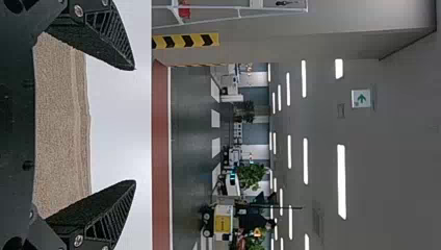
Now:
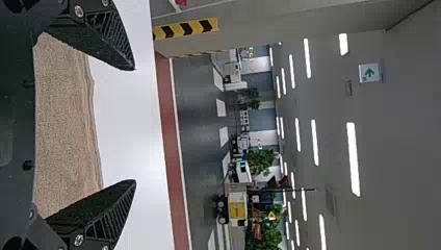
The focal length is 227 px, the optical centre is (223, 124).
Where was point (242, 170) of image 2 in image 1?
[232, 183]
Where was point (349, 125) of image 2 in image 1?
[340, 147]
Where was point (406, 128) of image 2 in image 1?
[393, 156]
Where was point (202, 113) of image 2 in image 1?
[196, 122]
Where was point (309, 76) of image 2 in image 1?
[304, 96]
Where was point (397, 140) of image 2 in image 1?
[385, 166]
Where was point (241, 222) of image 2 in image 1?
[226, 236]
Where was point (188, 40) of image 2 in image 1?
[188, 51]
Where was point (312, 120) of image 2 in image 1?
[304, 138]
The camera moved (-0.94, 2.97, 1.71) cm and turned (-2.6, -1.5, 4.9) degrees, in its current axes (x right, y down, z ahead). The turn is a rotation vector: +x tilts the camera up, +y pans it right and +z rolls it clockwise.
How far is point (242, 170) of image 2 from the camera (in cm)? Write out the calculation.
In image 1: (232, 183)
Lens distortion: small
Corrected for the turn = (232, 183) rotated by (2.6, 1.5, -4.9) degrees = (242, 171)
Parallax in y = 171 - 170 = 1 px, too small to triangulate
Estimated depth ≈ 737.9 cm
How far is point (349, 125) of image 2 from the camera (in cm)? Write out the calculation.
In image 1: (340, 147)
Lens distortion: small
Corrected for the turn = (340, 147) rotated by (2.6, 1.5, -4.9) degrees = (348, 126)
Parallax in x = 348 - 349 = -1 px, too small to triangulate
Estimated depth ≈ 384.7 cm
